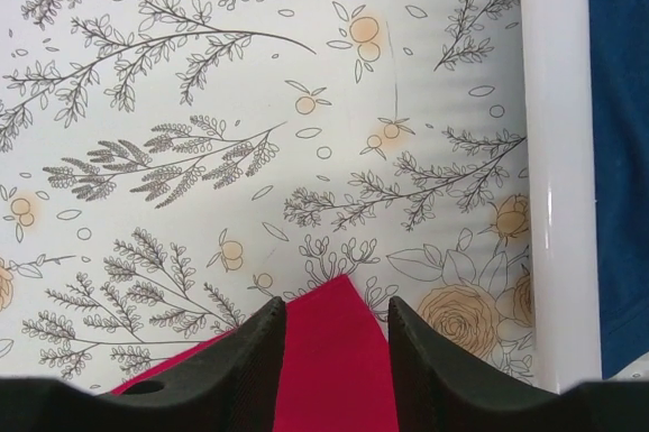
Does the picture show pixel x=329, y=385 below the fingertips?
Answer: Yes
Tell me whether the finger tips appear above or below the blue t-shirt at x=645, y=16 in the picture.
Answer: Below
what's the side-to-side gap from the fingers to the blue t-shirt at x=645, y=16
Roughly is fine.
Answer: Right 11 centimeters
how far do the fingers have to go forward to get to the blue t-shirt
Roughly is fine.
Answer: 9 centimeters
